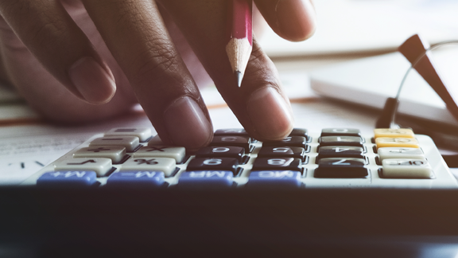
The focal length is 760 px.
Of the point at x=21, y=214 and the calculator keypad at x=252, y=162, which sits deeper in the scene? I think the calculator keypad at x=252, y=162.
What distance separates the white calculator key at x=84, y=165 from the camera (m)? It's 0.220 meters away.
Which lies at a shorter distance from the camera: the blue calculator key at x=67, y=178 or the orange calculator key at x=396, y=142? It's the blue calculator key.
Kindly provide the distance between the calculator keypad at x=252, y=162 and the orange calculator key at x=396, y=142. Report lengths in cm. Close to 4.9 centimeters.
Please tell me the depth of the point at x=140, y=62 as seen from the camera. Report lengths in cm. Around 26.7 centimeters.
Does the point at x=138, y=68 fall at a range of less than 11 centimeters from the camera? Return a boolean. False
